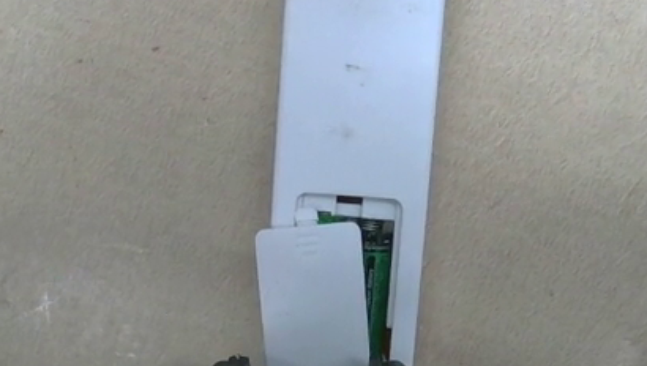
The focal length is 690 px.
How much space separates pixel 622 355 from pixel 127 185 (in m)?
0.136

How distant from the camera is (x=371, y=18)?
15.4 centimetres

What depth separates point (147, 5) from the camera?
0.580 ft

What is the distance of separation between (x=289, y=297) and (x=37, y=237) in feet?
0.238

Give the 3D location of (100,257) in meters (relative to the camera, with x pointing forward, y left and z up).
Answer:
(0.179, 0.059, -0.020)

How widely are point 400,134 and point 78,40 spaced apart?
86mm

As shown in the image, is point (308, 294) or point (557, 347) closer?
point (308, 294)

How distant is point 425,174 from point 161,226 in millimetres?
70

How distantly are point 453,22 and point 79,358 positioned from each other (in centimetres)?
13.1

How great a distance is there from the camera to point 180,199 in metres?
0.178

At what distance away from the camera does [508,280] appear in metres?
0.176

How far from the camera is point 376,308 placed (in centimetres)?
15.8

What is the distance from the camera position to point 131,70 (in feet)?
0.582

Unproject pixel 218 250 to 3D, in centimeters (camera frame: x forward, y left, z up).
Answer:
(17.8, 2.7, -1.8)

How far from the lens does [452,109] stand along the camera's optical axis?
17.5 centimetres

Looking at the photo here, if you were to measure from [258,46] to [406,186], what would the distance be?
0.054 meters

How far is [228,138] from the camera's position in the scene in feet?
0.581

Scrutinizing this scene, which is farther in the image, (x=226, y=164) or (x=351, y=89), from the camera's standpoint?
(x=226, y=164)

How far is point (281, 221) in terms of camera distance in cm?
15.7

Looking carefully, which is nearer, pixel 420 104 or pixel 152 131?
pixel 420 104

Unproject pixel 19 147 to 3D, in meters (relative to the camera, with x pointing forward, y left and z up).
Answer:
(0.179, 0.079, 0.009)
